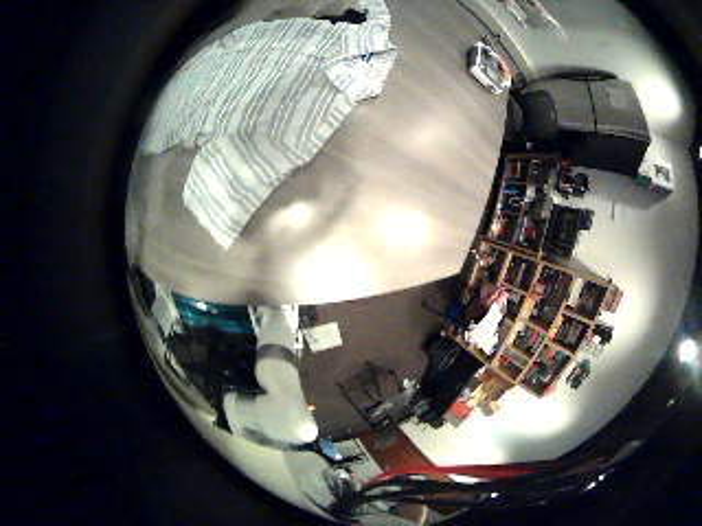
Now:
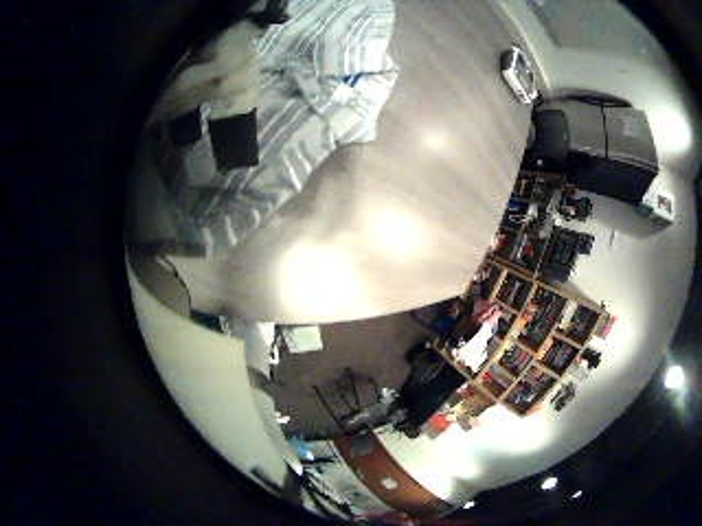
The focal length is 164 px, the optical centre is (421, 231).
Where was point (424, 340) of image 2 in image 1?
[439, 329]
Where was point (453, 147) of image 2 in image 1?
[428, 147]
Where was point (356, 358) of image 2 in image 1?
[375, 352]
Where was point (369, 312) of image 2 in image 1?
[376, 289]
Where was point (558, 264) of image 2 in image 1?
[561, 242]
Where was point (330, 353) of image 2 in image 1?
[350, 349]
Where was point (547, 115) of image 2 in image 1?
[531, 97]
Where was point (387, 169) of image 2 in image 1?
[376, 173]
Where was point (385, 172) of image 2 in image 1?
[374, 175]
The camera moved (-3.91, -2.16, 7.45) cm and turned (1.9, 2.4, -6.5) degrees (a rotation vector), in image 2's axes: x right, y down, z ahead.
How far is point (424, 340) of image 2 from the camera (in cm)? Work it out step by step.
In image 1: (439, 329)
Lens distortion: too large to triangulate
Estimated depth ≈ 190.3 cm
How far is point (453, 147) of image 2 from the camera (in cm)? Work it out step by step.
In image 1: (428, 147)
Lens distortion: small
Without the rotation = (428, 147) rotated by (-1.9, -2.4, 6.5) degrees = (430, 155)
Disparity in x = 430 - 453 = -23 px
Pixels from centre = 430 - 421 = 9 px
Depth = (focal length × move right - pixels from centre × move ahead) / disparity = (164 × (-3.91) - 9 × 7.45) / (-23) = (-641.24 - 67.05) / (-23) = -708.29 / (-23) = 30.8 cm
